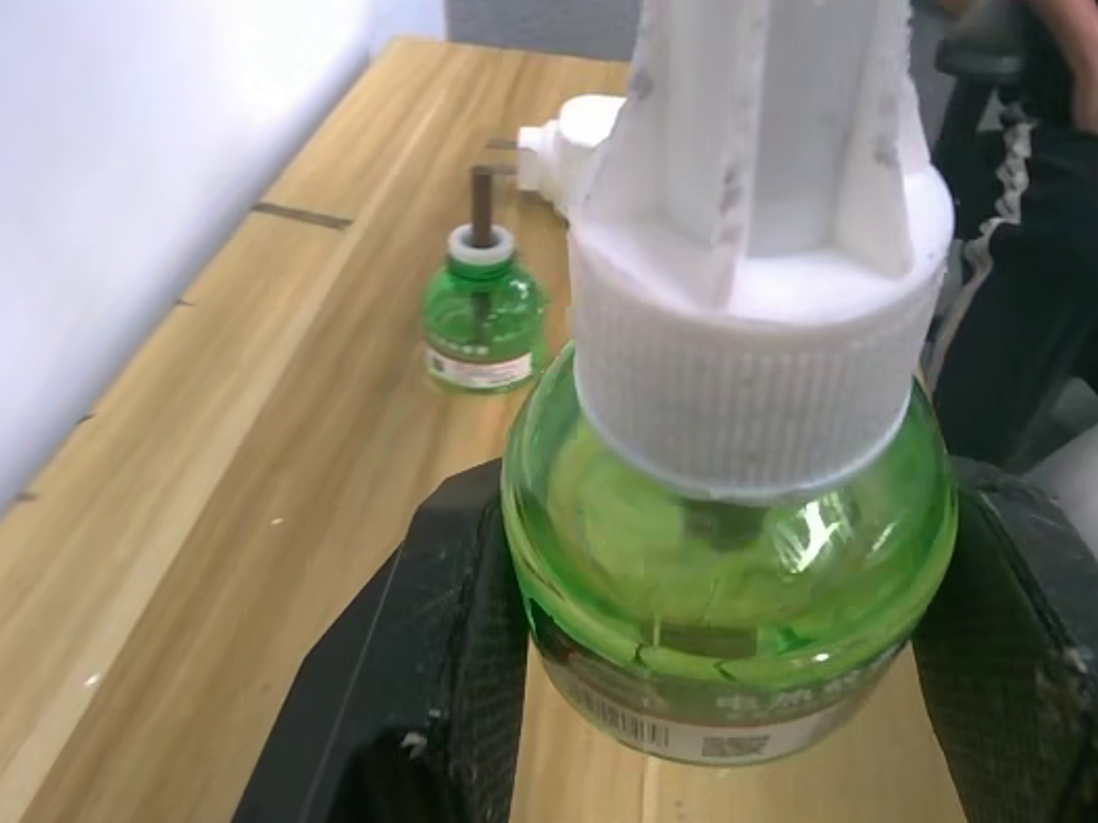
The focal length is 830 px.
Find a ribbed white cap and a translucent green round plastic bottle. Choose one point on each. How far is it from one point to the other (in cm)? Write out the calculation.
Ribbed white cap: pixel (761, 223), depth ≈ 5.5 cm
Translucent green round plastic bottle: pixel (719, 634), depth ≈ 6.6 cm
Offset in the image plane ≈ 3.0 cm
Depth offset = 6.6 - 5.5 = 1.1 cm
Total distance = √(offset in the image plane² + depth offset²) = √(3.0² + 1.1²) = 3.2 cm
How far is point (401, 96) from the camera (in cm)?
45.8
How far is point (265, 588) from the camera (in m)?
0.219
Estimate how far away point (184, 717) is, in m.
0.192
